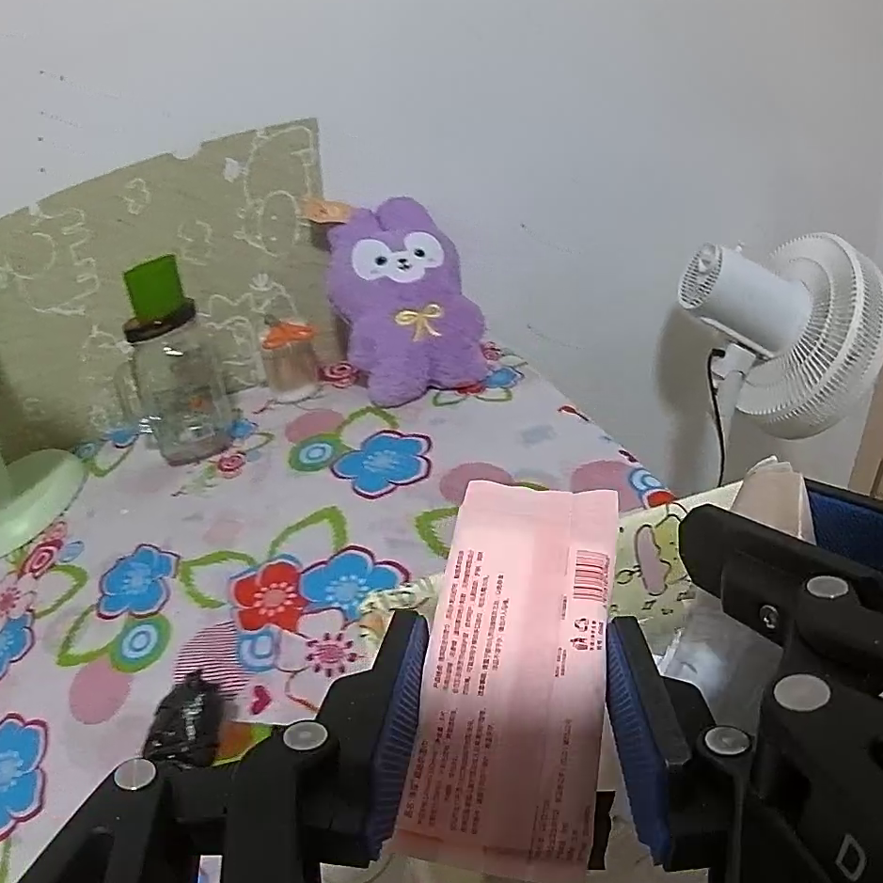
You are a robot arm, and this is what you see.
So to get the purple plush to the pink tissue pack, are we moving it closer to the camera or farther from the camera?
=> closer
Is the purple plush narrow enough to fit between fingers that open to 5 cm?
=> no
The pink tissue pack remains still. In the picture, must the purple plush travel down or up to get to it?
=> down
